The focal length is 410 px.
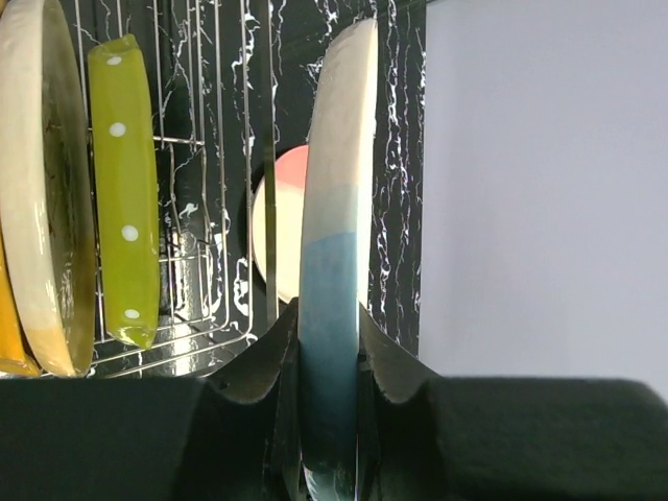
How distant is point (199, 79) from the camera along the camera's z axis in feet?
1.340

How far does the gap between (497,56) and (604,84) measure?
171 millimetres

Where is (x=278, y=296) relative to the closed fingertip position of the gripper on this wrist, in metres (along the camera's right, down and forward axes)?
(-0.068, 0.033, 0.350)

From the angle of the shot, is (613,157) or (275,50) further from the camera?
(613,157)

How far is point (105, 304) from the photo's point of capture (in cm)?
21.0

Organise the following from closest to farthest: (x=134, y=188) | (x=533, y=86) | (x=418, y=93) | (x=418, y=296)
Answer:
(x=134, y=188)
(x=533, y=86)
(x=418, y=93)
(x=418, y=296)

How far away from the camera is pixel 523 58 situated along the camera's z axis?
2.101ft

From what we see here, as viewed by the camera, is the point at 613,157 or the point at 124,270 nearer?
the point at 124,270

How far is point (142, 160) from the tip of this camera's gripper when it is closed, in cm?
11.4

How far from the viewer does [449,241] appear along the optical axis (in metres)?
0.742

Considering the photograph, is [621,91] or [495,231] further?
[495,231]

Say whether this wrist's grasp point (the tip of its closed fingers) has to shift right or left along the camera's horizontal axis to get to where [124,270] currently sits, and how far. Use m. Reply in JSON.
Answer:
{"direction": "left", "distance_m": 0.100}

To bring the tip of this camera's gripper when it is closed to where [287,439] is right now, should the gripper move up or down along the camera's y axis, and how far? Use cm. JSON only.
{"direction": "down", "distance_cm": 1.9}

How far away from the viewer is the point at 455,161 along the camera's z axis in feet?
2.375

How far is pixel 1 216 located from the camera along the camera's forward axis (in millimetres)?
146

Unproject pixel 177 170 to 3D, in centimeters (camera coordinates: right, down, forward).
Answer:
(-15.5, -8.2, 39.8)

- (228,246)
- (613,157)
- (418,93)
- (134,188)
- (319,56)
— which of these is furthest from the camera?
(418,93)

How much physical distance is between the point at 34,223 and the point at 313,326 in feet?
0.403

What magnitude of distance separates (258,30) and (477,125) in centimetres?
41.0

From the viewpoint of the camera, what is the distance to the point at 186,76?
397 mm

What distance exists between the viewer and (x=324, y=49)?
0.534 meters

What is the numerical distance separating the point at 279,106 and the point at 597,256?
0.499 metres

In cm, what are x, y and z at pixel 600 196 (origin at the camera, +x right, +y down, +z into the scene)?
(38.5, -8.4, 58.5)

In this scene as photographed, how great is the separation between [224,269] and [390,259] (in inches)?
12.60

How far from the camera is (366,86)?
0.341ft

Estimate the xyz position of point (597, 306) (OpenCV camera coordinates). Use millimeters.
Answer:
(389, 77, 598)

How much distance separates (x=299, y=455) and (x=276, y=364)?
3.1 cm
